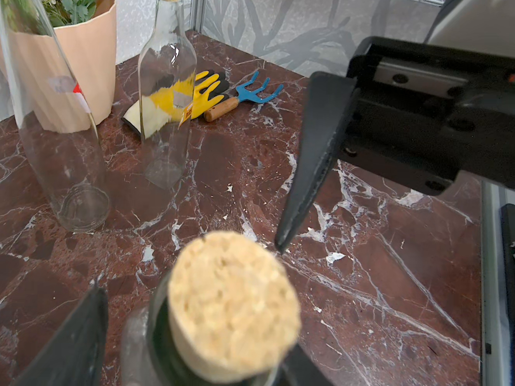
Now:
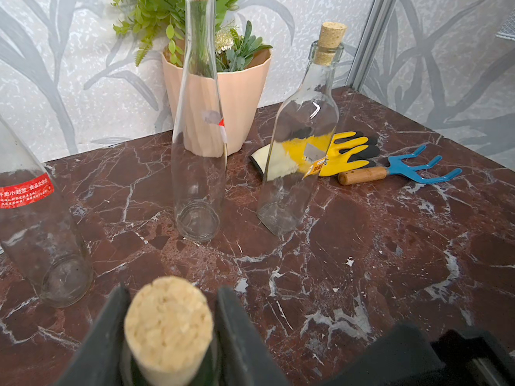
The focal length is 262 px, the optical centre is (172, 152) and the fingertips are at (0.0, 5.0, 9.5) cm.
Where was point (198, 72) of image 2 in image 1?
[28, 30]
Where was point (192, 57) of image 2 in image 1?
[8, 9]
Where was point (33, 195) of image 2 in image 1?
out of view
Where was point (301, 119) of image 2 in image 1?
[162, 68]
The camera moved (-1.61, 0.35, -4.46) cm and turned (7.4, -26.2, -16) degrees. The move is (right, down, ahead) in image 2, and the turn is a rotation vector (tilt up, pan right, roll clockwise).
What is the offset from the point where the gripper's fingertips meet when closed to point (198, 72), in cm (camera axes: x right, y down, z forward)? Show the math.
In image 1: (28, 30)
Lens distortion: small
Without the rotation = (28, 30) rotated by (-7.4, 26.2, 16) degrees = (190, 65)
Shift in x = 190 - 198 = -8 px, too small to triangulate
Depth ≈ 26.8 cm
Right of the camera ≈ 2.7 cm
Down from the camera ≈ -7.6 cm
Offset = (right, down, depth) - fingertips = (2.7, -7.6, 26.8) - (0.0, 5.0, 9.5) = (2.7, -12.6, 17.3) cm
Between the fingers? no
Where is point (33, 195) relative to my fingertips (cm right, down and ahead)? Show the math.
In image 1: out of view, so can't triangulate
Depth ≈ 24.2 cm
Right of the camera ≈ -12.9 cm
Down from the camera ≈ 3.8 cm
Offset = (right, down, depth) - fingertips = (-12.9, 3.8, 24.2) - (0.0, 5.0, 9.5) = (-12.9, -1.2, 14.7) cm
Between the fingers? no
